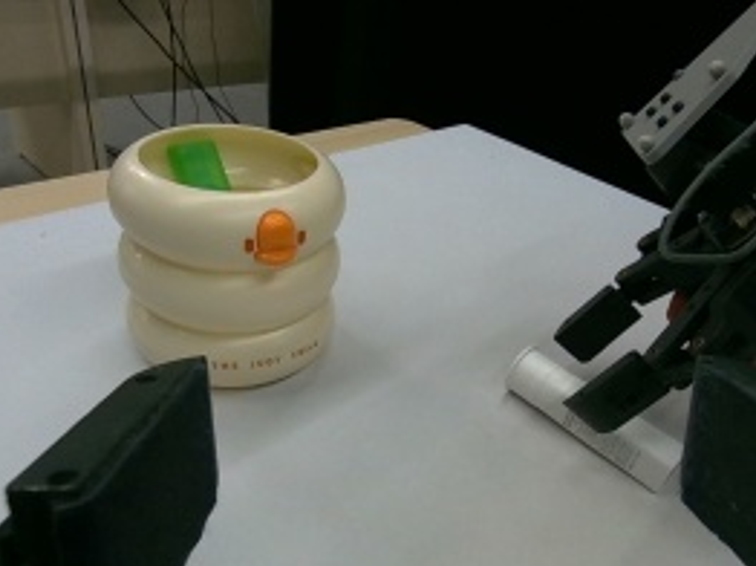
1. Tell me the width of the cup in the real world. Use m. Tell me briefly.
The cup is roughly 0.095m across.
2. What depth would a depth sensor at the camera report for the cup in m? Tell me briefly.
The estimated depth of the cup from the camera is 0.247m.
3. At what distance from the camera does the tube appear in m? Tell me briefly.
The tube sits 0.302m from the camera.
